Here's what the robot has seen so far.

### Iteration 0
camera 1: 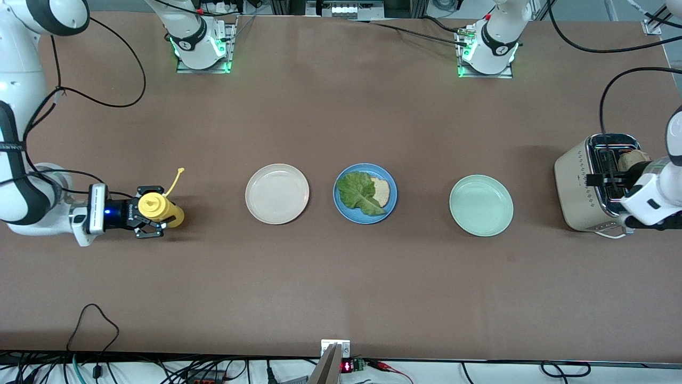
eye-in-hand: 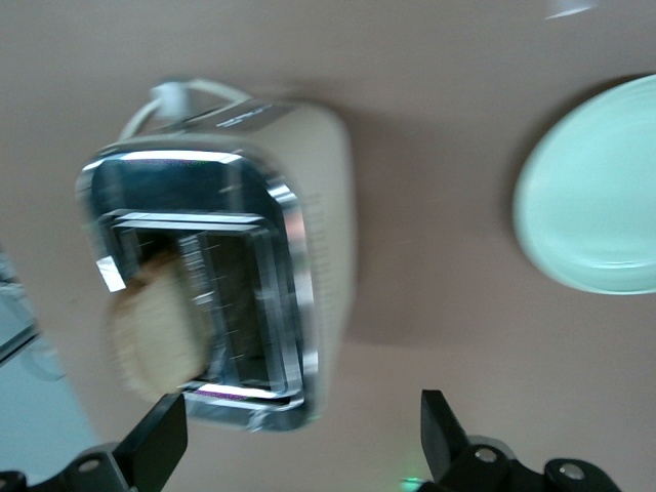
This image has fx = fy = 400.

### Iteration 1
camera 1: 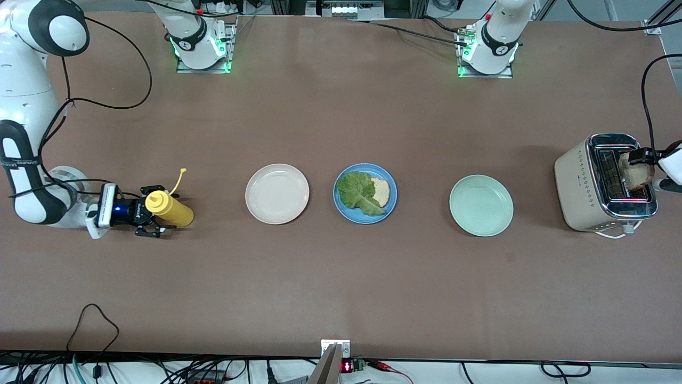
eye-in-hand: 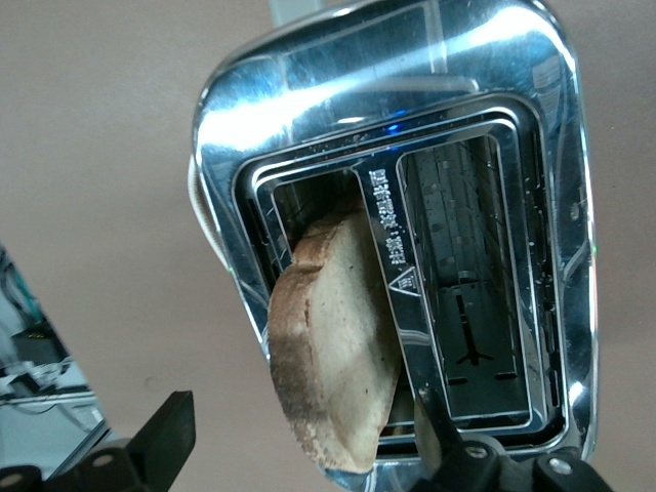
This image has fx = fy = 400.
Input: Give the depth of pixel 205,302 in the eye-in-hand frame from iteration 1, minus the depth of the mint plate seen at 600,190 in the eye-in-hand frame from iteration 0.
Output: 5.5 centimetres
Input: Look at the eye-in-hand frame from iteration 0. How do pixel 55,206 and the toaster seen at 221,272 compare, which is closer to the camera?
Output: the toaster seen at 221,272
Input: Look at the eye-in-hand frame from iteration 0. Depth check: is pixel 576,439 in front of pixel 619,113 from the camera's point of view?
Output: no
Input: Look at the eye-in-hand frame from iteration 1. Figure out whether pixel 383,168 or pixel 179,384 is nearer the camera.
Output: pixel 383,168
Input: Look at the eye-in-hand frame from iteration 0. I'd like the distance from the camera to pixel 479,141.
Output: 36.2 centimetres
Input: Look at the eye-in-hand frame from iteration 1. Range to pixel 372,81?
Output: 13.7 centimetres
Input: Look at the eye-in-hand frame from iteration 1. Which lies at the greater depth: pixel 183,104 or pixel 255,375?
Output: pixel 255,375
